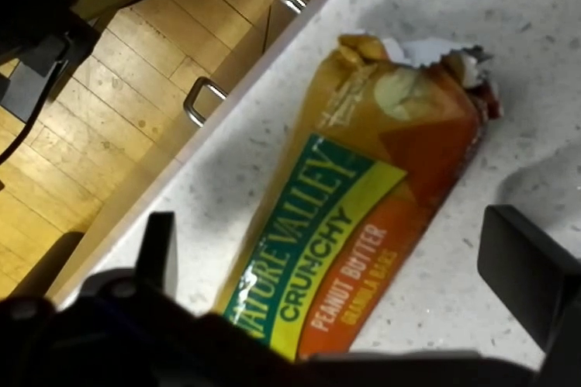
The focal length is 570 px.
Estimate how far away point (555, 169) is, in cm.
15.9
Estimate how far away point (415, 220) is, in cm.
14.0
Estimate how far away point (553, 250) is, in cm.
12.5
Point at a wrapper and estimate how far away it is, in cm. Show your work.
Pixel: (401, 104)
Edge pixels: (289, 143), (424, 230)
Size in the image = √((424 − 289)² + (230 − 143)²) = 161 px
Real size ≈ 4.0 cm
Distance from the camera = focal length × real size / size in the image = 570 × 4.0 / 161 = 14.2 cm
